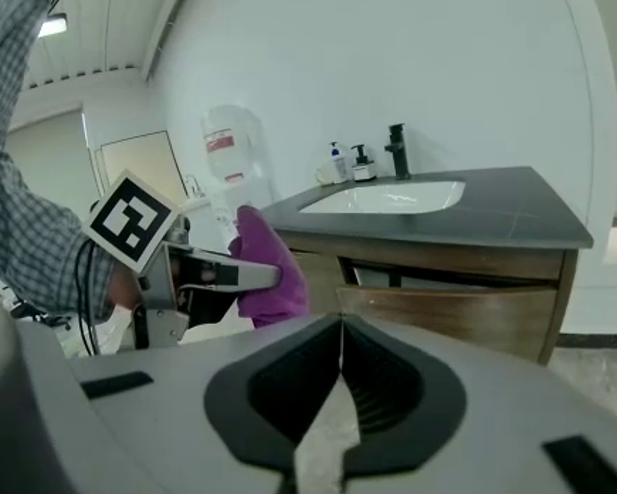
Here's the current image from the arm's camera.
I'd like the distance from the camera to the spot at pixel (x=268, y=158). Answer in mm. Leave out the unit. 1202
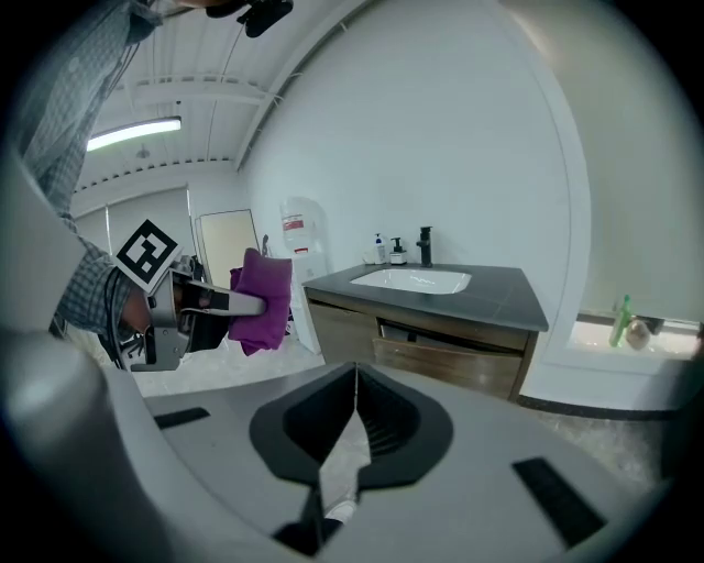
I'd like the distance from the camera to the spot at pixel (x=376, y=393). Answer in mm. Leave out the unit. 82
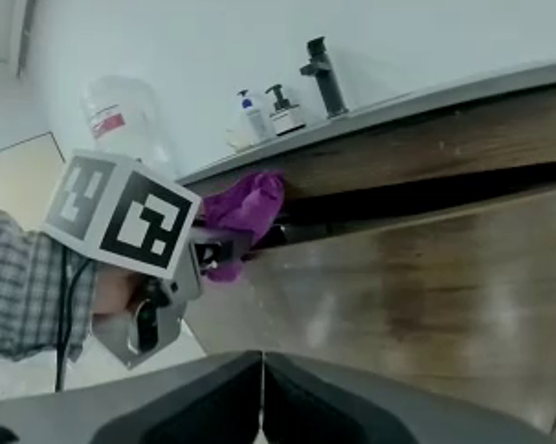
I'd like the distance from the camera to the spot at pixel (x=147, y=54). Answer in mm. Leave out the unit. 1029
